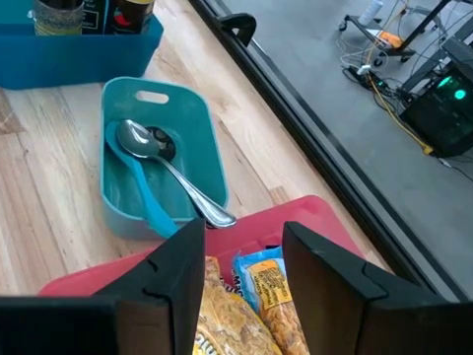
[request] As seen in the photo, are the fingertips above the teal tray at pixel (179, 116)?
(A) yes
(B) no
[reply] (B) no
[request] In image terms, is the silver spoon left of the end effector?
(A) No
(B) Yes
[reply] (B) Yes
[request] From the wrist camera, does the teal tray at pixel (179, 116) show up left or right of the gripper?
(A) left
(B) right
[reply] (A) left
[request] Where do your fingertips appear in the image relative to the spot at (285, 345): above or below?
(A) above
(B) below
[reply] (A) above
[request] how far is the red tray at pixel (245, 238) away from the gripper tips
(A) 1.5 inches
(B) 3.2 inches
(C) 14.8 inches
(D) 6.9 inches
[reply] (D) 6.9 inches
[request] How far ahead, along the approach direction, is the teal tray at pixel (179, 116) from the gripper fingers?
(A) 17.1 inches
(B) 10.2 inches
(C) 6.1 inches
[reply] (B) 10.2 inches
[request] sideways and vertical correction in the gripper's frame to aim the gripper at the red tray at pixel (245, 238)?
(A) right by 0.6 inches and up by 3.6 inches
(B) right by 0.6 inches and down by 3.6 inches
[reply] (B) right by 0.6 inches and down by 3.6 inches
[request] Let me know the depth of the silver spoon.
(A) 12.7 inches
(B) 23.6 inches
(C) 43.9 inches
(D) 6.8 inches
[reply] (A) 12.7 inches
